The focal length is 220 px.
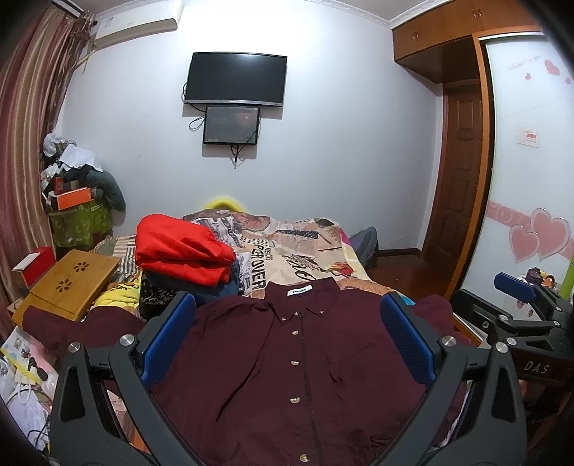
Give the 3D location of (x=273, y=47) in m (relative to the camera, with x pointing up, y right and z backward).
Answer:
(1.438, -0.110, -1.264)

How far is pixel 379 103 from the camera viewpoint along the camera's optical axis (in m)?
1.604

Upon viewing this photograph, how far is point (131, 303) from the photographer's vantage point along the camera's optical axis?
0.455m

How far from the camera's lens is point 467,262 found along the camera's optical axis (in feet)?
3.397

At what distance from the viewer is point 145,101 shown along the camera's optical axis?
3.914 ft

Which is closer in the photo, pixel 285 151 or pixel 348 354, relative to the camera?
pixel 348 354

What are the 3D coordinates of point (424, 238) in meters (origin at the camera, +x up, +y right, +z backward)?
(-0.077, 1.543, -2.141)

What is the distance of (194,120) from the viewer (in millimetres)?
1360

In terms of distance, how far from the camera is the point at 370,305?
0.456 m

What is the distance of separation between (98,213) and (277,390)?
1687 mm

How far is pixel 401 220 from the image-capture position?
208.1 cm

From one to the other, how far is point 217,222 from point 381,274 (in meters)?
1.519

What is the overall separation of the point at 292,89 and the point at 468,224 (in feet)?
6.332

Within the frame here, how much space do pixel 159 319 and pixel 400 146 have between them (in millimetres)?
2216

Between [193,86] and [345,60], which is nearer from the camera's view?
[193,86]

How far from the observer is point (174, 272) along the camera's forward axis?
406 millimetres

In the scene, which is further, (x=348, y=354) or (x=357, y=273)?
(x=357, y=273)

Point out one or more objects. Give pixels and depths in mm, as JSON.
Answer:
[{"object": "bed", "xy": [309, 247], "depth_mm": 950}]
